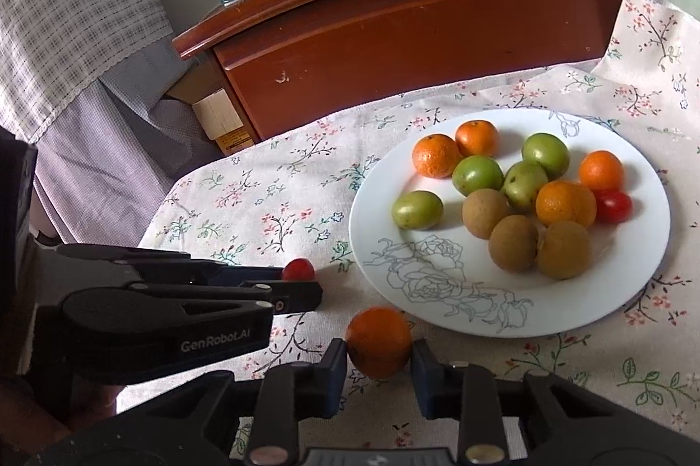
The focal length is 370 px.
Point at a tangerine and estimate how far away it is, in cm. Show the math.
Pixel: (378, 339)
Edge pixels: (368, 308), (392, 376)
Size in the image = √((392 − 368)² + (376 − 308)²) = 72 px
Actual size ≈ 2.9 cm
Depth = focal length × actual size / size in the image = 370 × 2.9 / 72 = 14.9 cm
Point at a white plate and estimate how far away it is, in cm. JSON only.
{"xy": [643, 270], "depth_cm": 14.8}
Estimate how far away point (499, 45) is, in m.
0.300
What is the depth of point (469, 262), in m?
0.200
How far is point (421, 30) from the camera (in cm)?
29.8
